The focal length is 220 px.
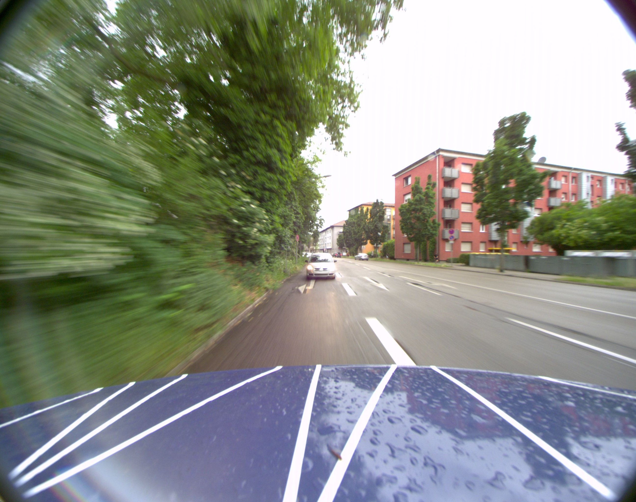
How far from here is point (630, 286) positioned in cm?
963

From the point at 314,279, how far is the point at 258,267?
155 inches

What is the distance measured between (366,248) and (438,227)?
1454 inches

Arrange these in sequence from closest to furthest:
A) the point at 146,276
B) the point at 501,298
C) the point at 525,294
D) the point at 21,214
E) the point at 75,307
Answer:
the point at 21,214 < the point at 75,307 < the point at 146,276 < the point at 501,298 < the point at 525,294

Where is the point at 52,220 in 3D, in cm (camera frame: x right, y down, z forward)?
(-221, -27, 184)

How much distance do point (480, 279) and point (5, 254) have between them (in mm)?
17704

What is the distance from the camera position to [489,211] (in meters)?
16.4

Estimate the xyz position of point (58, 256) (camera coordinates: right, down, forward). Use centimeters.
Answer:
(-215, 3, 184)

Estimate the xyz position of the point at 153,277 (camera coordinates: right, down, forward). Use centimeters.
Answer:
(-230, 33, 309)

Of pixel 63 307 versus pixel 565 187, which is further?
pixel 565 187

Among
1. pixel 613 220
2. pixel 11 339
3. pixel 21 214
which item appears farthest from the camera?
pixel 613 220

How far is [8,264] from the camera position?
144 cm

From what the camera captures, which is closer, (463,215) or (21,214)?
(21,214)

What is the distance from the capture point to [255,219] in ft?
25.7

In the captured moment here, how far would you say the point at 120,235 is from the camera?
2298 millimetres

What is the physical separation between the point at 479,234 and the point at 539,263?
685 inches

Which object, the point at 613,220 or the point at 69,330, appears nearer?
the point at 69,330

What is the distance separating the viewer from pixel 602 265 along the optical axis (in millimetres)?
12571

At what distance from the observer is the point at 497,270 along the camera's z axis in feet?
55.5

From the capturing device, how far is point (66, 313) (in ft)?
7.07

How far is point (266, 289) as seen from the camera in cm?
847

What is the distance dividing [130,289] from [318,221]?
1530 inches

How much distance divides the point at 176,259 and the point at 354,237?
49.1 m
